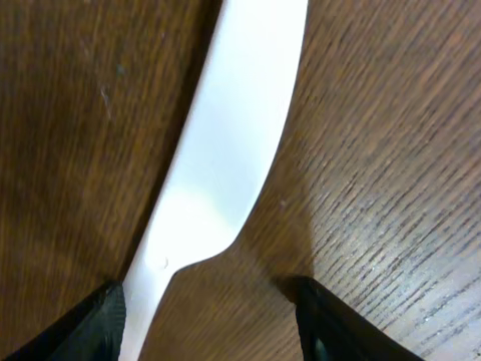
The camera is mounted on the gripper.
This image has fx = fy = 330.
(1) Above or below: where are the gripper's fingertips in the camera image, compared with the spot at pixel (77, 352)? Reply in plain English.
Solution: In the camera image, the gripper's fingertips are above the spot at pixel (77, 352).
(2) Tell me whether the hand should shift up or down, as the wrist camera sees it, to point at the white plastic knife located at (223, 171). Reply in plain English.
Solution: From the wrist cam's viewpoint, getting the tool on the white plastic knife located at (223, 171) means going up.
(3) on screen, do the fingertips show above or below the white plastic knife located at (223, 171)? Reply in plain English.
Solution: In the frame, the fingertips are below the white plastic knife located at (223, 171).
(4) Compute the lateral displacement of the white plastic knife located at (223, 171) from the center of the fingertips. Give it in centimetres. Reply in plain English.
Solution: Centering the tool tip on the white plastic knife located at (223, 171) calls for a sideways translation of 0.4 cm right.
